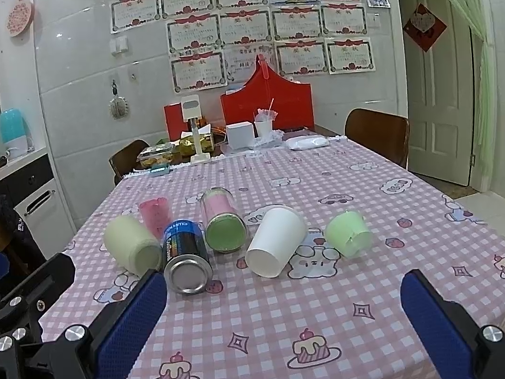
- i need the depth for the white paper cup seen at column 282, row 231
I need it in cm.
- ~39.9 cm.
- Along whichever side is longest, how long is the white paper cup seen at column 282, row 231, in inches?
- ~4.1 in.
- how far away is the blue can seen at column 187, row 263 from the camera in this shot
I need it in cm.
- ~34.6 cm.
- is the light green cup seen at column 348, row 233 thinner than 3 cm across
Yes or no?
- No.
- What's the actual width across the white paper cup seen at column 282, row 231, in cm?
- ~5.9 cm.
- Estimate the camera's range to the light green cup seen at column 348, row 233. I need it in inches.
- ~15.2 in.
